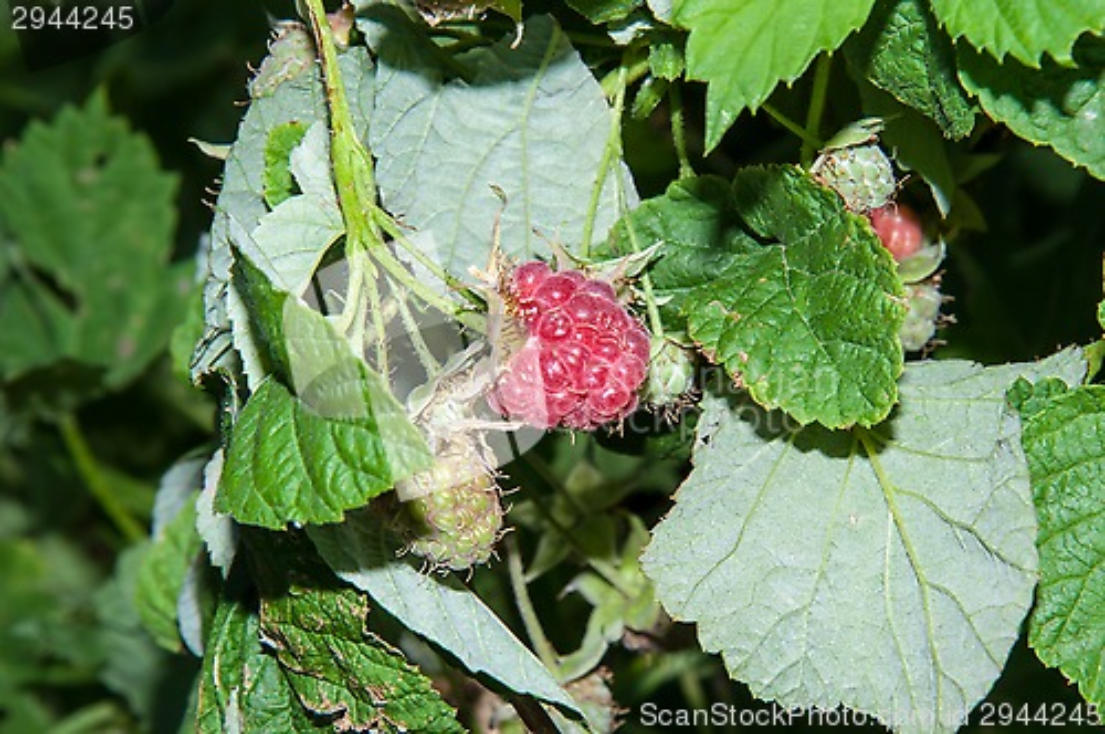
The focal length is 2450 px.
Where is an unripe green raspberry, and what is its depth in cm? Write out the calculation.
Position in the image: (454, 509)
Opposite edges: (449, 567), (458, 441)
Apparent span = √((458 - 449)² + (567 - 441)²) = 126 px
True span ≈ 1.4 cm
Depth = focal length × true span / apparent span = 2450 × 1.4 / 126 = 27.2 cm
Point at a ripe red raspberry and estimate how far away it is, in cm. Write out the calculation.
Position in the image: (569, 352)
Opposite edges: (544, 264), (584, 430)
Apparent span = √((584 - 544)² + (430 - 264)²) = 171 px
True span ≈ 1.8 cm
Depth = focal length × true span / apparent span = 2450 × 1.8 / 171 = 25.8 cm
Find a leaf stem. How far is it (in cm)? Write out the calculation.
Position in the image: (606, 160)
Opposite edges: (584, 257), (624, 63)
Apparent span = √((624 - 584)² + (257 - 63)²) = 198 px
True span ≈ 2.2 cm
Depth = focal length × true span / apparent span = 2450 × 2.2 / 198 = 27.2 cm
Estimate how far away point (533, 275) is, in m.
0.266
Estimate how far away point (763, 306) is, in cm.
26.9
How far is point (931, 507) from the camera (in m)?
0.275
